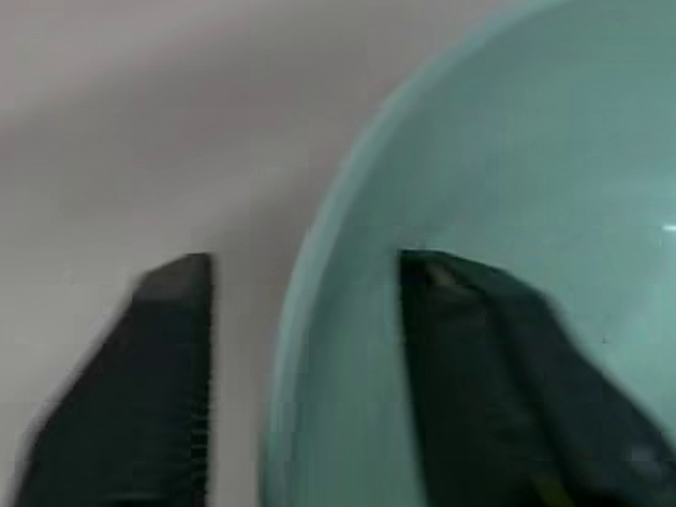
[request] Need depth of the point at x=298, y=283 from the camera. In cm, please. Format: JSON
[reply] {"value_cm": 8.9}
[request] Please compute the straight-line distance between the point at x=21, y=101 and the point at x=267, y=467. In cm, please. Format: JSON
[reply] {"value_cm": 8.6}
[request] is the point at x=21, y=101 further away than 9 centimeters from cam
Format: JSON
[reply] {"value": true}
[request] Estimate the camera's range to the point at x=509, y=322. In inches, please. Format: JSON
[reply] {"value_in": 3.0}
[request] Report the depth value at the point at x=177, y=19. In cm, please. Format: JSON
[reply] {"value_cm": 14.1}
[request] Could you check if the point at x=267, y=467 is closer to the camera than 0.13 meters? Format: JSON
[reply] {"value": true}
